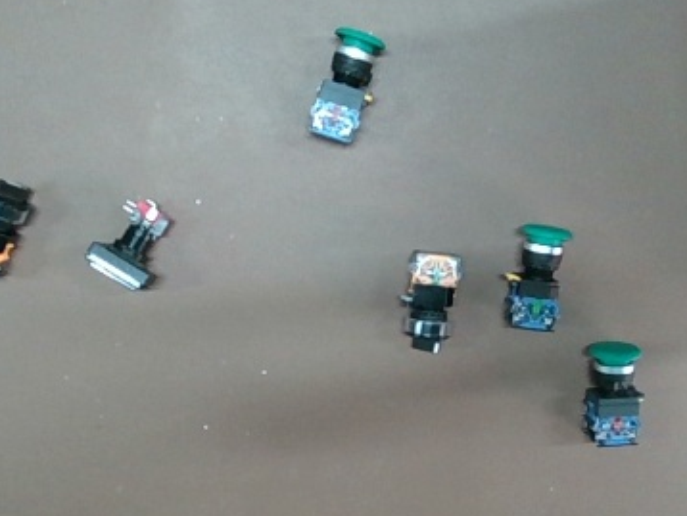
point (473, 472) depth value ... 61.0 centimetres
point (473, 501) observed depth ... 61.3 centimetres
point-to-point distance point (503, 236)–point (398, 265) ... 8.5 centimetres
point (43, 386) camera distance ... 59.6 centimetres
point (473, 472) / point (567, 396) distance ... 9.9 centimetres
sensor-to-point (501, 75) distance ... 57.7 centimetres
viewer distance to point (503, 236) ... 59.0 centimetres
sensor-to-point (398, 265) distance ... 59.1 centimetres
